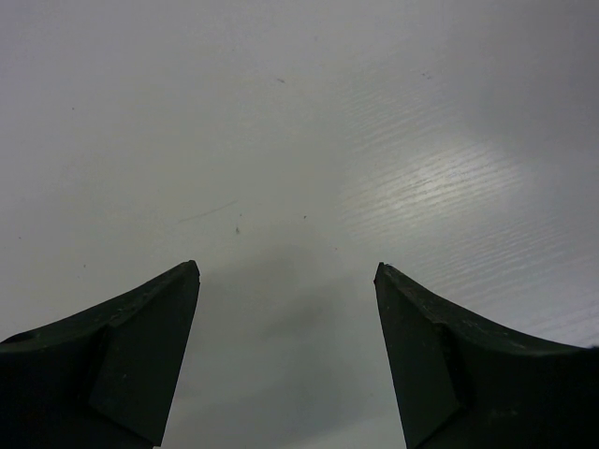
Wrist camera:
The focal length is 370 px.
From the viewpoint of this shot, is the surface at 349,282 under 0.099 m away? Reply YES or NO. NO
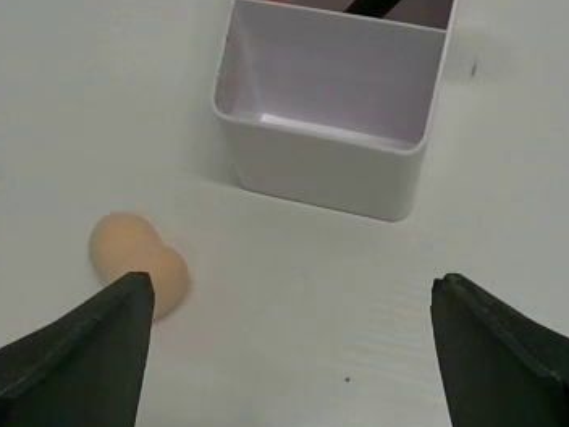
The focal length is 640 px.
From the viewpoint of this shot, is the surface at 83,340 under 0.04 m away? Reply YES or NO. NO
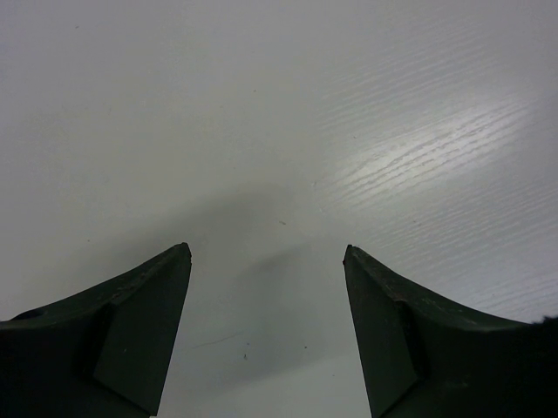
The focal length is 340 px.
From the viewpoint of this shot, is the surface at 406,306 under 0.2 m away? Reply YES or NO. YES
